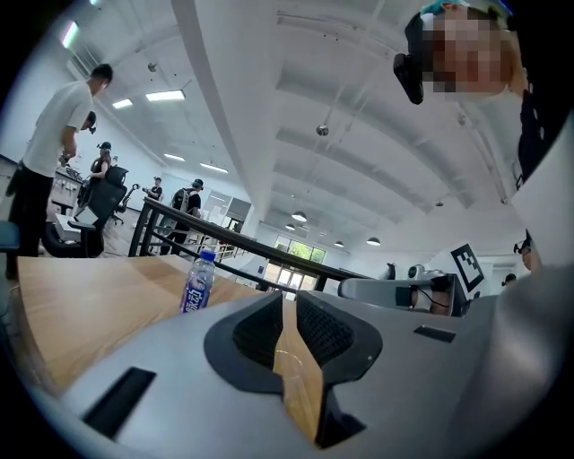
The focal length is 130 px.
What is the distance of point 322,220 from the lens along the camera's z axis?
20.917 ft

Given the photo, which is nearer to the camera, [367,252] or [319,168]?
[319,168]

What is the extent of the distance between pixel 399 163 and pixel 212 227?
4.259 m

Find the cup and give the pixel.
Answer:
(287, 357)

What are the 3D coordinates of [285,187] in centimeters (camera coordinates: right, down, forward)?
(-9.3, -162.3, 543.8)

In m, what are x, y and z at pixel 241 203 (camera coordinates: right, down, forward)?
(-1.915, -0.968, 5.415)

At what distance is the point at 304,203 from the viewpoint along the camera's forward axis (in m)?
6.172

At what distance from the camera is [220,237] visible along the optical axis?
2.969ft

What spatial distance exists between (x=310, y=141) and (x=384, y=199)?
318.9cm

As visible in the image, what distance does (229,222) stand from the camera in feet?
17.035

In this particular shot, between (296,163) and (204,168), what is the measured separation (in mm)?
3802

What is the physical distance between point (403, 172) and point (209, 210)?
679.2 cm

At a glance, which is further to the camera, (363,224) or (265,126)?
(363,224)

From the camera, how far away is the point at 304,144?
10.913ft

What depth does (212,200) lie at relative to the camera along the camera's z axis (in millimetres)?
5128

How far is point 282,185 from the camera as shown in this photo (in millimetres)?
5323

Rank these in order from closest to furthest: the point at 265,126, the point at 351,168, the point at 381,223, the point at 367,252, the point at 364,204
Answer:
the point at 265,126
the point at 351,168
the point at 364,204
the point at 381,223
the point at 367,252

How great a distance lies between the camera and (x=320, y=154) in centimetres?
345.0
